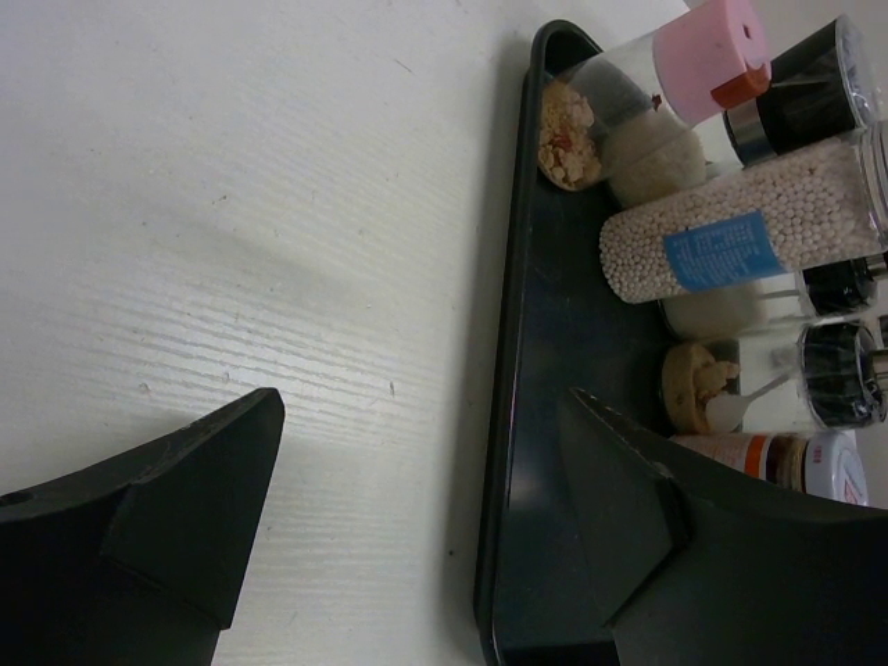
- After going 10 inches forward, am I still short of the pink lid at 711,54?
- no
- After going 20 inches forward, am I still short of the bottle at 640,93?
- no
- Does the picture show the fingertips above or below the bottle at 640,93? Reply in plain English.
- The fingertips appear below the bottle at 640,93 in the picture.
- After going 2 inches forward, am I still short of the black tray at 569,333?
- yes
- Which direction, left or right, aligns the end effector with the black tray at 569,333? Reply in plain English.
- Right, judging by the image.
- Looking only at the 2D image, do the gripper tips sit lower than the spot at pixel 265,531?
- No.
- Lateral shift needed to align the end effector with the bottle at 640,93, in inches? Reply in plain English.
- It's 4.1 inches right.
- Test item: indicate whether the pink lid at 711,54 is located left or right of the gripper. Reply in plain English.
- Confirmed: right.
